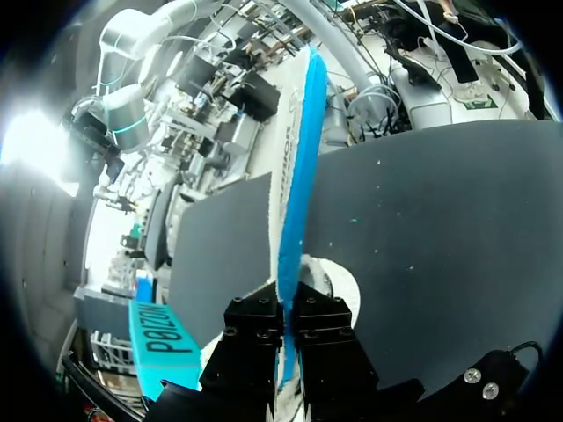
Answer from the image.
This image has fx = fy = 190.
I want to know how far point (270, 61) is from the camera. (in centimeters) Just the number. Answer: 300.1
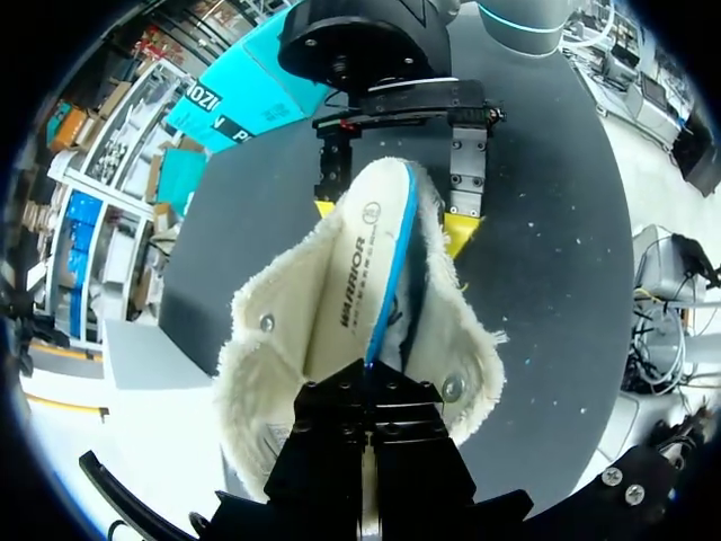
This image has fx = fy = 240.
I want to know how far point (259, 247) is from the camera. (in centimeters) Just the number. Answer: 24.7
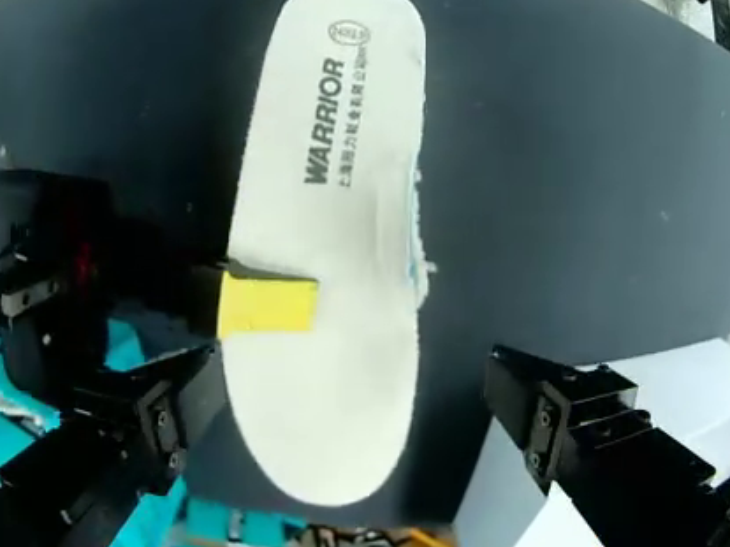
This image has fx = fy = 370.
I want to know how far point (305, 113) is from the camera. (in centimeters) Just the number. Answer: 13.3
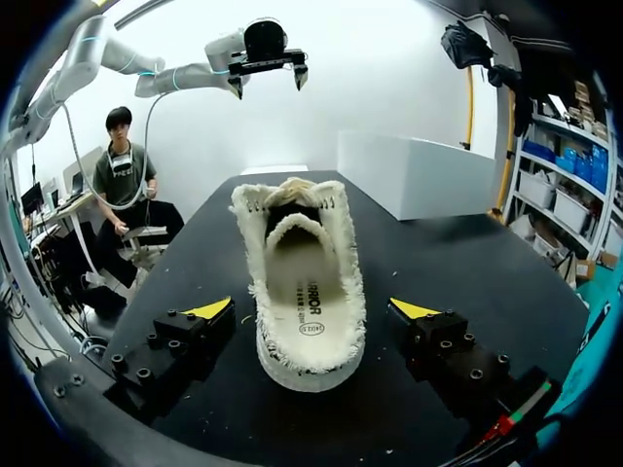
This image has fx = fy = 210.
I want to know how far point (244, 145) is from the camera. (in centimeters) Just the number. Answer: 141.3
